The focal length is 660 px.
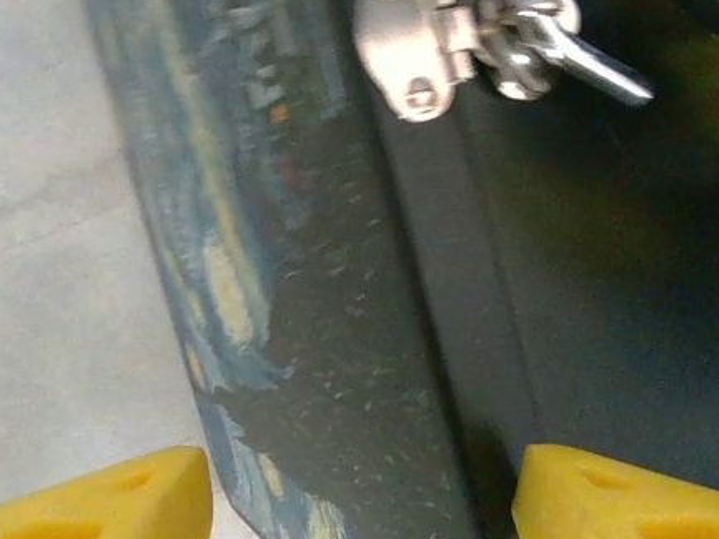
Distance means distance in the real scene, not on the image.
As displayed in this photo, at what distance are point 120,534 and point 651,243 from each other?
0.09 meters

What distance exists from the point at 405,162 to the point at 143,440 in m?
0.19

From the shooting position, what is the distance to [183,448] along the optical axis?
89 mm

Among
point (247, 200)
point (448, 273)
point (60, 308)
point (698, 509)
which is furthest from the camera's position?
point (60, 308)

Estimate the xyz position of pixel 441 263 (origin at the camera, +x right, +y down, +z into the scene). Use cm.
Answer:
(1.2, -0.1, 9.4)

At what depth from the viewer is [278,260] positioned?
12.8 cm

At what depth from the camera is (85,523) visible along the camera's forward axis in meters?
0.07

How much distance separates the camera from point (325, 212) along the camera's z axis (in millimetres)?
107

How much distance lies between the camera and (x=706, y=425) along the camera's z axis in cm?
11.9

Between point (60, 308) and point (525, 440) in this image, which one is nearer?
point (525, 440)

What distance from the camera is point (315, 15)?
0.306 ft

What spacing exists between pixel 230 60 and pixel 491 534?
0.09 meters

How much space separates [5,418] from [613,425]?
20.2 centimetres

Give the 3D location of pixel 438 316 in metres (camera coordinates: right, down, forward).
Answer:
(0.011, 0.007, 0.094)

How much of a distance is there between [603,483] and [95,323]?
0.20 m

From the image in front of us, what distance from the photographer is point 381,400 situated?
109 mm

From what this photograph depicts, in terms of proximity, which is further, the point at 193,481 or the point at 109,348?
the point at 109,348

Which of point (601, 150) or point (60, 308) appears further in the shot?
point (60, 308)

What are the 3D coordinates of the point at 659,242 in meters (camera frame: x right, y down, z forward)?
(0.052, -0.005, 0.113)

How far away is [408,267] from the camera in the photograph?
9.3 cm

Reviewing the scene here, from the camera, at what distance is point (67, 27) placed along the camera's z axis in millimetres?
233

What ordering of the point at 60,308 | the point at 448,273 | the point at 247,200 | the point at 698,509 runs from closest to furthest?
1. the point at 698,509
2. the point at 448,273
3. the point at 247,200
4. the point at 60,308

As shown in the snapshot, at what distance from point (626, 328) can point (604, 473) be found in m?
0.04
